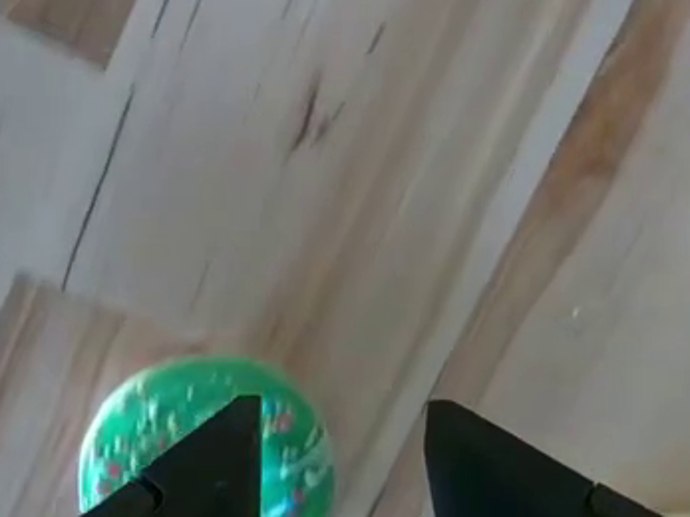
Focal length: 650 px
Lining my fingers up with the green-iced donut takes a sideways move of 3 cm left.
